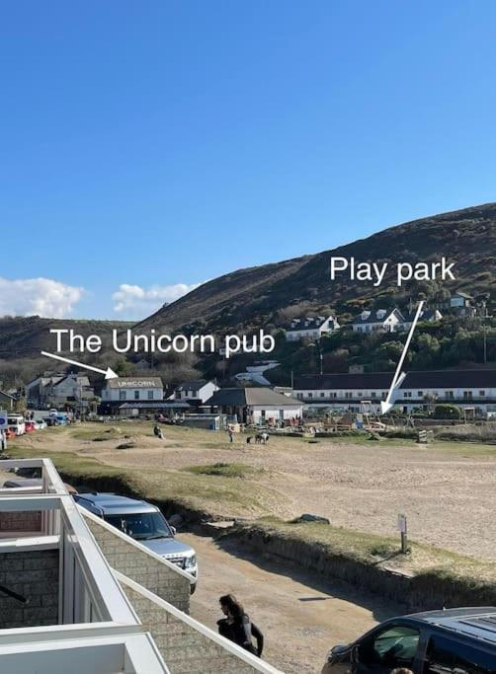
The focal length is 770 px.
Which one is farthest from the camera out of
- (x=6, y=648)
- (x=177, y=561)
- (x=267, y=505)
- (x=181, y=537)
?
(x=267, y=505)

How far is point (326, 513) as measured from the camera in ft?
85.0

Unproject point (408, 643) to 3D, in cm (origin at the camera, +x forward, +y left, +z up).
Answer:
(679, -141, -270)

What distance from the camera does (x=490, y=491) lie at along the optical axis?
32.1m

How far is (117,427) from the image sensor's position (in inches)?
2904

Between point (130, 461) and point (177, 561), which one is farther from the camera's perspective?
point (130, 461)

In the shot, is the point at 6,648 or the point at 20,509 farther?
the point at 20,509

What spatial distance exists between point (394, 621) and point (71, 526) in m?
3.31

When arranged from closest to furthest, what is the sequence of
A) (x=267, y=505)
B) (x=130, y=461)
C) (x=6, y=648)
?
(x=6, y=648) → (x=267, y=505) → (x=130, y=461)

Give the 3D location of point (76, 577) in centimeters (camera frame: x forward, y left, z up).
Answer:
(511, 113, -160)

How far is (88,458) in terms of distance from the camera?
44438mm

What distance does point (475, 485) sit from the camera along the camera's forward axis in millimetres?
34844

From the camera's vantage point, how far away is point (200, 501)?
24172mm

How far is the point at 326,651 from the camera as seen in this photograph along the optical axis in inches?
434

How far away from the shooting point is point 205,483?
28.7m

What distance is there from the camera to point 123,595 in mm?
3486

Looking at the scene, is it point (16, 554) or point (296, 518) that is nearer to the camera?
point (16, 554)

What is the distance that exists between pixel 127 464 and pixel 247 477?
1124 centimetres

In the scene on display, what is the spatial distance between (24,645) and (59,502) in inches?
164

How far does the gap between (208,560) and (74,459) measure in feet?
82.1

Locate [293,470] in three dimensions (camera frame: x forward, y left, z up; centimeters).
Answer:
(4203, -250, -726)

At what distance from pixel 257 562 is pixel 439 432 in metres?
58.3

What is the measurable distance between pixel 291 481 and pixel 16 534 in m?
27.7
